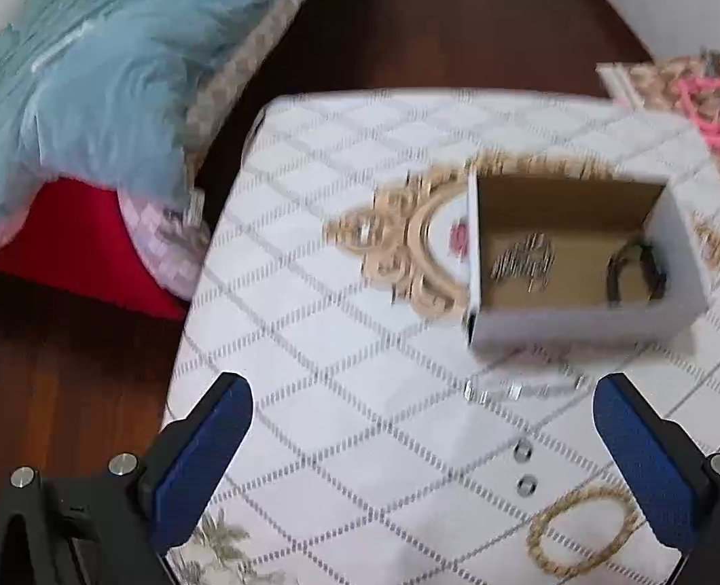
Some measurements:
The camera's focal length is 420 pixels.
Tell me the distance from the viewpoint to pixel column 646, row 448.
Answer: 7.2 centimeters
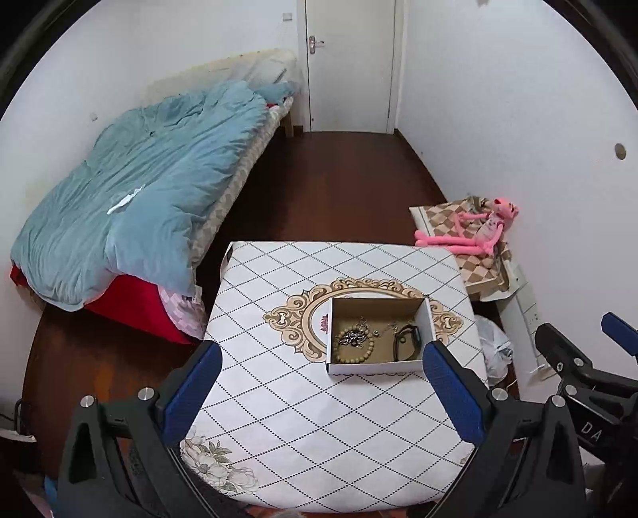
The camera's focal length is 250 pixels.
Tell me the distance from the viewpoint to pixel column 212, row 185.
Answer: 66.8 centimeters
